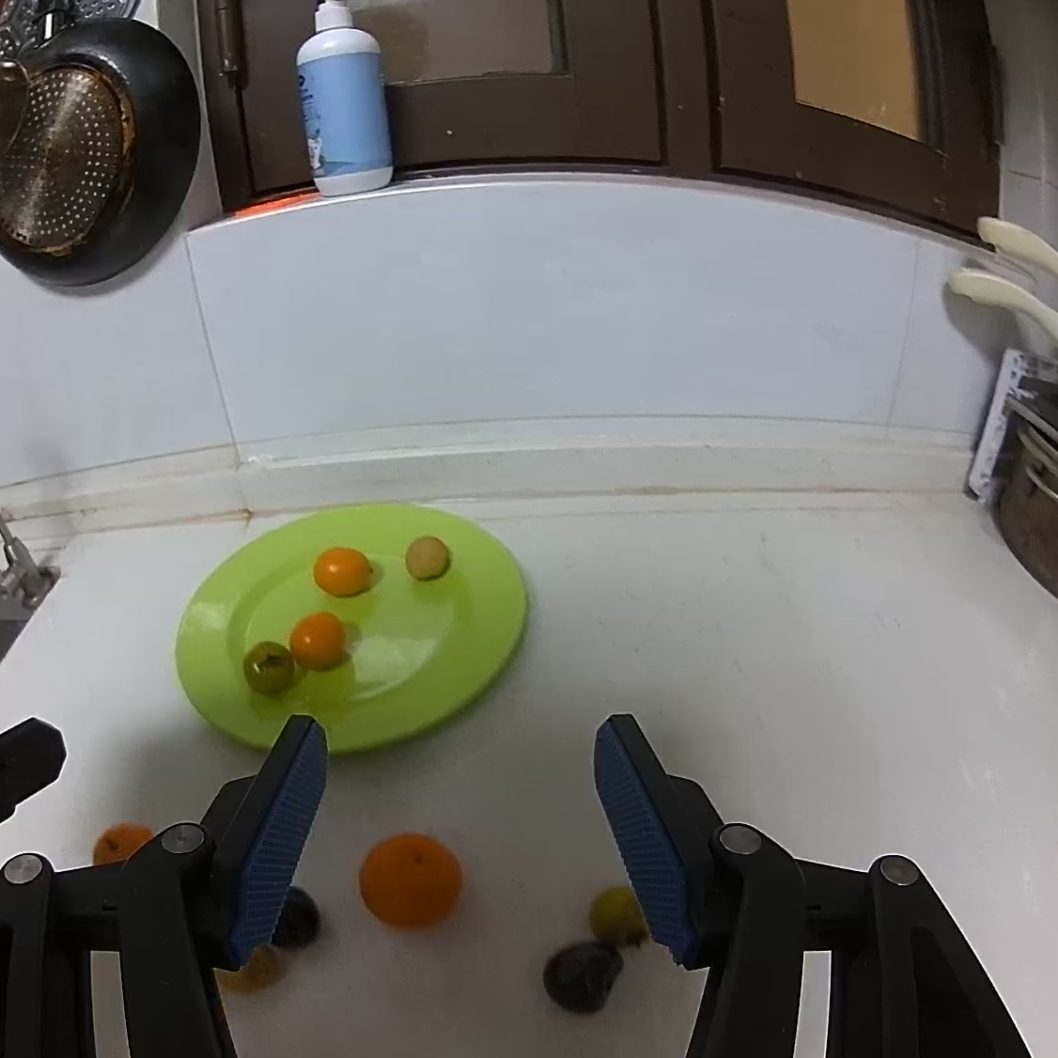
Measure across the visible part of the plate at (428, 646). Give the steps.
Physical size ≈ 21.5 cm
Edge pixels: (179, 678), (522, 580)
Size in the image = √((522 - 179)² + (678 - 580)²) = 357 px
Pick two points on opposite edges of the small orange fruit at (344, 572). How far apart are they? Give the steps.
Physical size ≈ 3.8 cm
Edge pixels: (313, 572), (371, 572)
Size in the image = 371 - 313 = 58 px
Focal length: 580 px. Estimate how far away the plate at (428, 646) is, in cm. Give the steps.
Distance = focal length · physical size / size in the image = 580 · 21.5 / 357 = 34.9 cm
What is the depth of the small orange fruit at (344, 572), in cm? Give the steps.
Distance = focal length · physical size / size in the image = 580 · 3.8 / 58 = 38.0 cm
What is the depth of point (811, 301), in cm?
35.6
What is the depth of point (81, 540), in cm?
48.4
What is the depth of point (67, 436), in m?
0.45
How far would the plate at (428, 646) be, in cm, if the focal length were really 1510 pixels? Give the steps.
Distance = focal length · physical size / size in the image = 1510 · 21.5 / 357 = 90.9 cm
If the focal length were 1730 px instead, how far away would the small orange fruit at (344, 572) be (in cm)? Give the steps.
Distance = focal length · physical size / size in the image = 1730 · 3.8 / 58 = 113.3 cm
